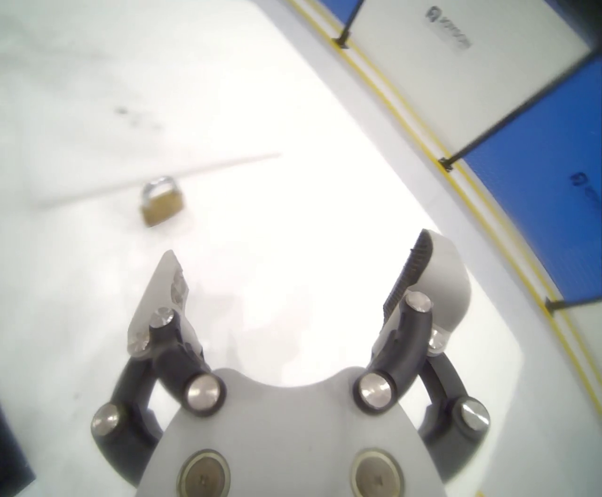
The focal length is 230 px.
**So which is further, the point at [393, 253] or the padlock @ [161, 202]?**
the point at [393, 253]

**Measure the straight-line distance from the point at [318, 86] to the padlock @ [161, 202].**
16.6in

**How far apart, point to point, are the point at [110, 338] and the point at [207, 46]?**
18.7in

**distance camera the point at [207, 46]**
15.2in

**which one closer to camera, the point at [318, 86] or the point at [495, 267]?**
the point at [318, 86]

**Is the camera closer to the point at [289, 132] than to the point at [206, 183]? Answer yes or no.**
no

